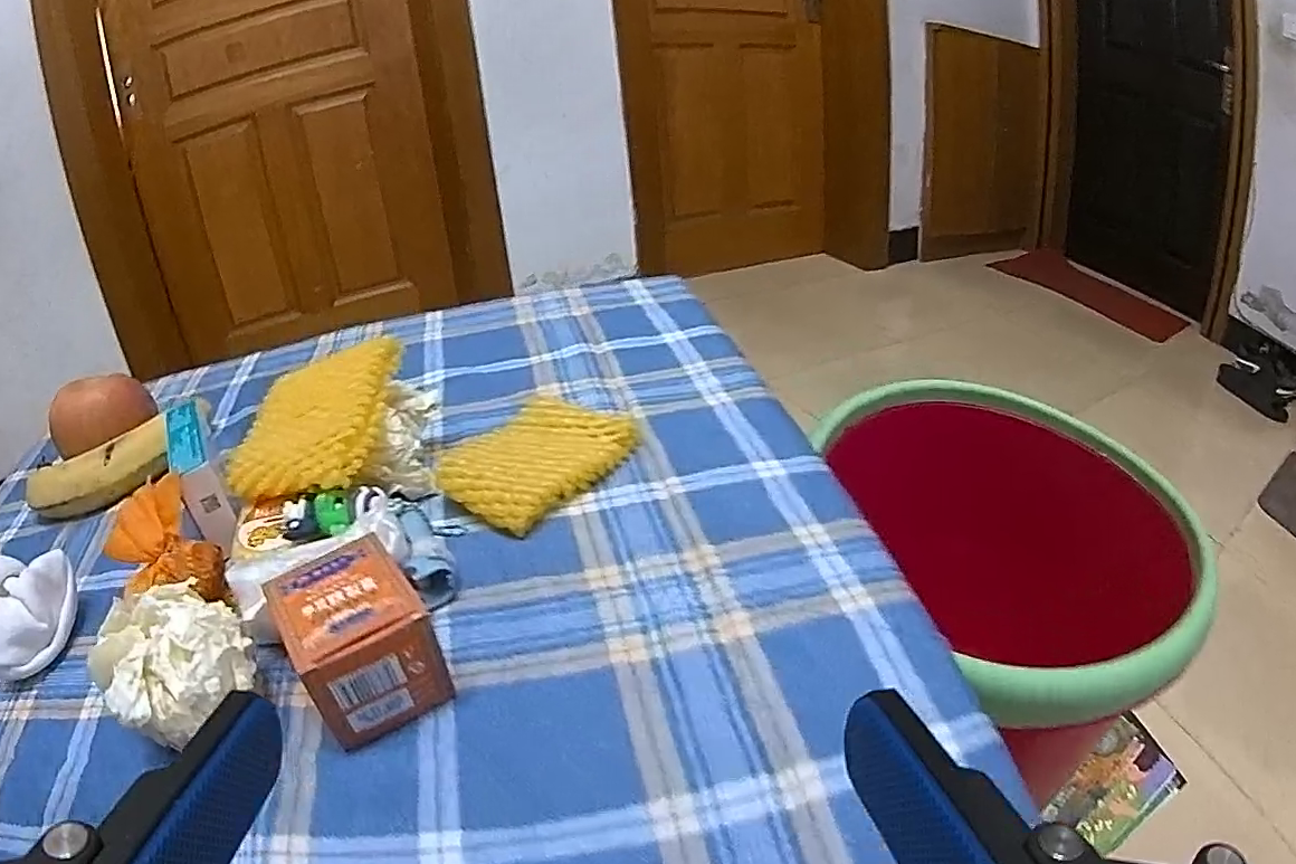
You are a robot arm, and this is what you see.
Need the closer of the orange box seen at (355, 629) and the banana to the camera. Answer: The orange box
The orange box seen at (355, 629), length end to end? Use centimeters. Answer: 6.1 cm
